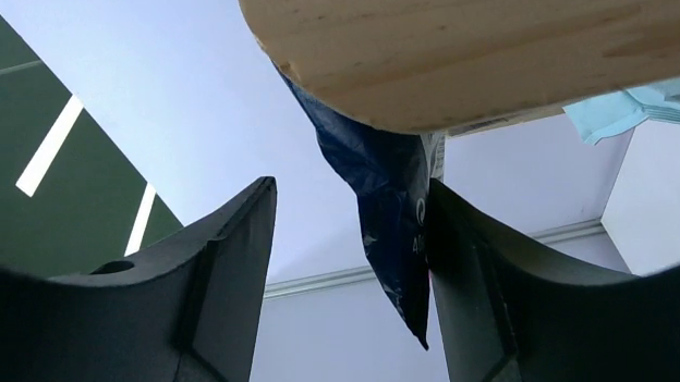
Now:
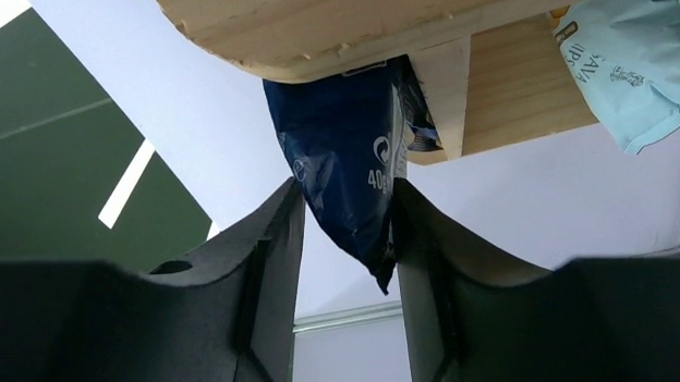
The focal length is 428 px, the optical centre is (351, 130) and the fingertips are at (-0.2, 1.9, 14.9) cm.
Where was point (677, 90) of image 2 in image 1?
[653, 95]
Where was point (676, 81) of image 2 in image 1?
[657, 88]
